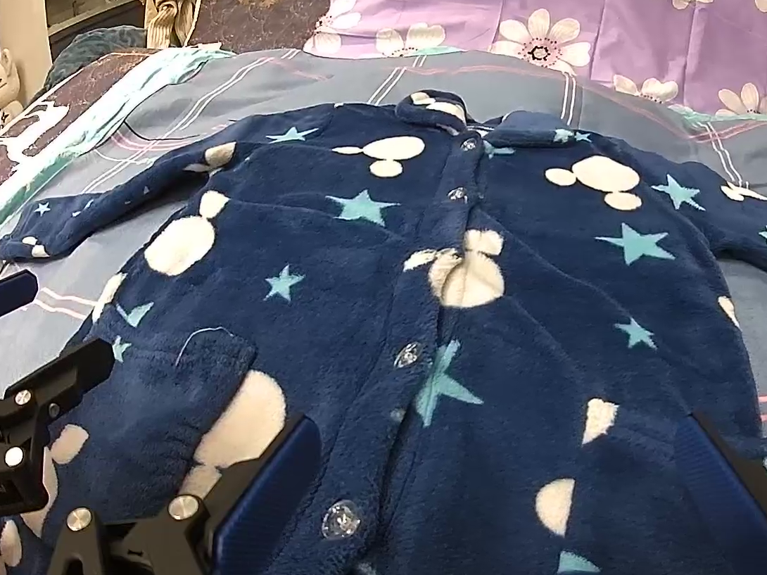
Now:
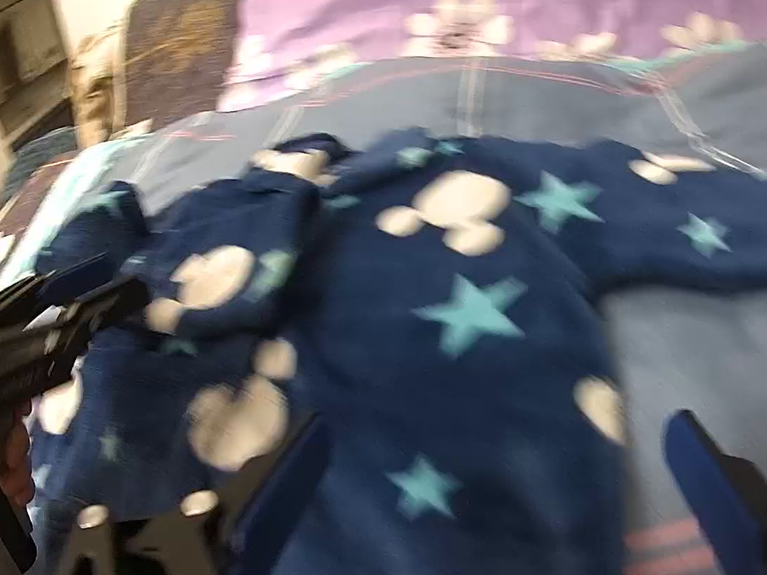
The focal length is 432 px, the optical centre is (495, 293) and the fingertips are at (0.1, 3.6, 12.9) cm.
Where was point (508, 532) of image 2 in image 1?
[688, 367]
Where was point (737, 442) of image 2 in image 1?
out of view
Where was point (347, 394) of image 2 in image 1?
[550, 273]
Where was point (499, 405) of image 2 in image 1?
[670, 298]
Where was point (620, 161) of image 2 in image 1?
[712, 178]
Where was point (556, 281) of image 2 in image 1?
[692, 237]
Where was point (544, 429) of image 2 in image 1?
[701, 314]
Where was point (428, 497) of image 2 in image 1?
[638, 335]
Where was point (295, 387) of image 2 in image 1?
[505, 261]
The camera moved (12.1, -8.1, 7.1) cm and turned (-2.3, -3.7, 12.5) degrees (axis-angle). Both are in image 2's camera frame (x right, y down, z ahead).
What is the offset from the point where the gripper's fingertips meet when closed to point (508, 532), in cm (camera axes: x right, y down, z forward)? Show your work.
In image 1: (688, 367)
Lens distortion: too large to triangulate
Depth ≈ 14.0 cm
Right of the camera ≈ 0.5 cm
Down from the camera ≈ 8.7 cm
Offset = (right, down, depth) − fingertips = (0.5, 8.7, 14.0) − (0.1, 3.6, 12.9) = (0.4, 5.1, 1.1) cm
Between the fingers? no
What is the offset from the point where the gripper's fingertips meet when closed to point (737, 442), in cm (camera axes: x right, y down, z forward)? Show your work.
In image 1: out of view, so can't triangulate
Depth ≈ 16.2 cm
Right of the camera ≈ 10.7 cm
Down from the camera ≈ 6.6 cm
Offset = (right, down, depth) − fingertips = (10.7, 6.6, 16.2) − (0.1, 3.6, 12.9) = (10.6, 3.0, 3.3) cm
Between the fingers? no
